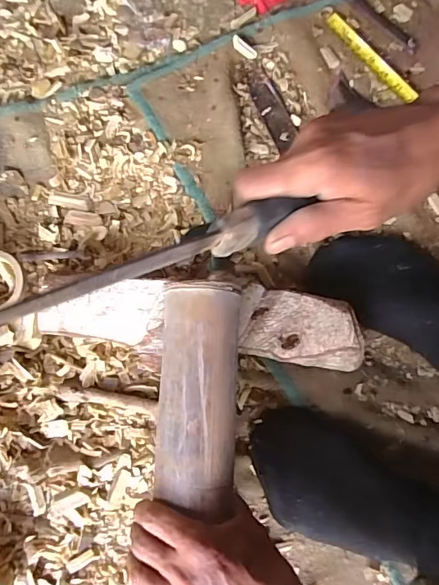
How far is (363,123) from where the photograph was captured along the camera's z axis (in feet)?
1.057

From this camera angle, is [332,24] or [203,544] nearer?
[203,544]

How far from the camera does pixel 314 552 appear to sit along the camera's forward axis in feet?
1.620

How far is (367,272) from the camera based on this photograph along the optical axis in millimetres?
539

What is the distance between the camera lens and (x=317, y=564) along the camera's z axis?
1.616ft

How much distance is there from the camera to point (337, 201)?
321mm

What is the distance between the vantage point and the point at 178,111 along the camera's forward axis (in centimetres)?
57.7

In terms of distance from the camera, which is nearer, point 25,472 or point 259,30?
point 25,472

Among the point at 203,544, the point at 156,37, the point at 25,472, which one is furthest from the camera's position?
the point at 156,37

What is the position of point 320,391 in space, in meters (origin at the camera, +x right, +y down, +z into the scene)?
(0.097, 0.104, 0.517)

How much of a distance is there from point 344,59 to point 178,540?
1.943 ft

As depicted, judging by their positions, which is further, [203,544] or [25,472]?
[25,472]

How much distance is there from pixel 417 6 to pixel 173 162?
1.228 ft

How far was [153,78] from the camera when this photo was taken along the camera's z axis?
0.579 m

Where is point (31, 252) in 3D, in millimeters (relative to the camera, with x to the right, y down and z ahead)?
(-228, -48, 512)

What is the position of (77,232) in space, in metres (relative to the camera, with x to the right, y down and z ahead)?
(-0.178, -0.074, 0.531)

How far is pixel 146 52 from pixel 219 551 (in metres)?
0.574

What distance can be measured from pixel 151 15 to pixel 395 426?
58.2 cm

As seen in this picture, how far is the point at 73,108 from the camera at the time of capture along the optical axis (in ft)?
1.823

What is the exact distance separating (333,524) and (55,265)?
396 mm

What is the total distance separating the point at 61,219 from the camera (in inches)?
20.90

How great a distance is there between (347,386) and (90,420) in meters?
0.278

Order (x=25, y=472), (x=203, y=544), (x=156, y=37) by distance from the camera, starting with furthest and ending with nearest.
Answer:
(x=156, y=37) → (x=25, y=472) → (x=203, y=544)
